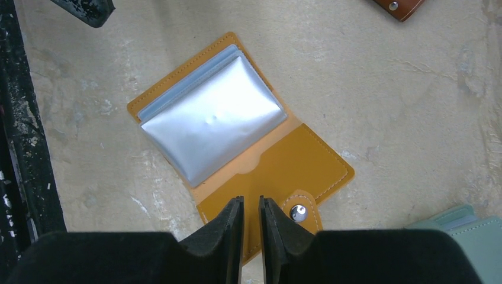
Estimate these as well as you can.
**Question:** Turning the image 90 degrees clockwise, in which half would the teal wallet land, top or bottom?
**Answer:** bottom

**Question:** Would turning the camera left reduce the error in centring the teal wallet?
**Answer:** no

